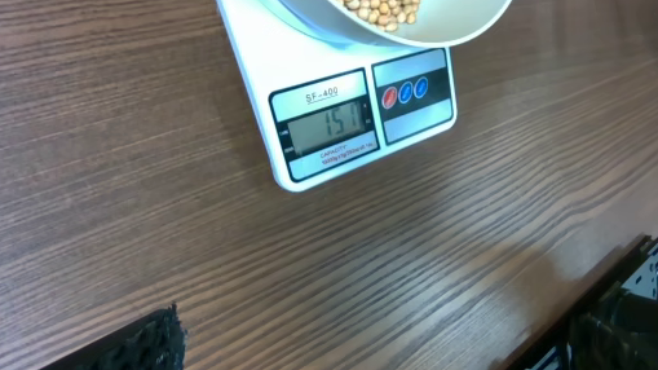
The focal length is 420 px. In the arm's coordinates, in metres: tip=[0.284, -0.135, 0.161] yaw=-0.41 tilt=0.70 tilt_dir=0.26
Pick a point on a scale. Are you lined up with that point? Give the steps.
Scale: pixel (350, 98)
Going straight down, the gripper lands at: (216, 230)
Offset right in the picture ≈ 0.076 m
Offset up in the picture ≈ 0.080 m
Picture right, in the arm's axes = (cos(yaw), sin(yaw)) = (cos(-0.41), sin(-0.41)) = (0.917, -0.399)
Picture up, in the arm's axes = (-sin(yaw), cos(yaw)) = (0.399, 0.917)
Move = offset right × picture right + offset up × picture up = 0.076 × (0.917, -0.399) + 0.080 × (0.399, 0.917) = (0.102, 0.043) m
Goal = tip + move = (0.284, -0.135) + (0.102, 0.043) = (0.386, -0.092) m
Length of the move = √(0.102² + 0.043²) = 0.111 m
Lined up (within 0.02 m)? 0.111 ≥ 0.02, so no
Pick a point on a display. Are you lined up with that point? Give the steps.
Display: pixel (332, 124)
Going straight down, the gripper lands at: (216, 230)
Offset right in the picture ≈ 0.065 m
Offset up in the picture ≈ 0.063 m
Picture right, in the arm's axes = (cos(yaw), sin(yaw)) = (cos(-0.41), sin(-0.41)) = (0.917, -0.399)
Picture up, in the arm's axes = (-sin(yaw), cos(yaw)) = (0.399, 0.917)
Move = offset right × picture right + offset up × picture up = 0.065 × (0.917, -0.399) + 0.063 × (0.399, 0.917) = (0.085, 0.032) m
Goal = tip + move = (0.284, -0.135) + (0.085, 0.032) = (0.369, -0.103) m
Length of the move = √(0.085² + 0.032²) = 0.091 m
Lined up (within 0.02 m)? 0.091 ≥ 0.02, so no
